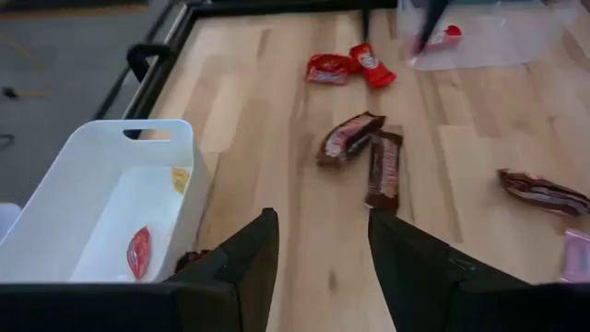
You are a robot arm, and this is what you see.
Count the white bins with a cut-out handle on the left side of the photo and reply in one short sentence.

There is one white bin on the left.

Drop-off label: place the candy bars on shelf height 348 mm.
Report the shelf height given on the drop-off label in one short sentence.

The shelf height on the label is 348 mm.

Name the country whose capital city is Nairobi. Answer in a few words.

Kenya, in East Africa

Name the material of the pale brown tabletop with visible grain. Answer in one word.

Wood

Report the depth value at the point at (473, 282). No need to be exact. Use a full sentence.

The point at (473, 282) sits 6cm from the camera.

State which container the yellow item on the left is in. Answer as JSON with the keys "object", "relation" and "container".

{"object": "yellow item", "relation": "in", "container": "white bin"}

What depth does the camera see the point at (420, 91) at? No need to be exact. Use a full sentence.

The camera sees the point at (420, 91) at a depth of 41cm.

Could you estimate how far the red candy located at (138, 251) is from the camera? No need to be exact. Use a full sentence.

From the lens, the red candy located at (138, 251) is about 31cm away.

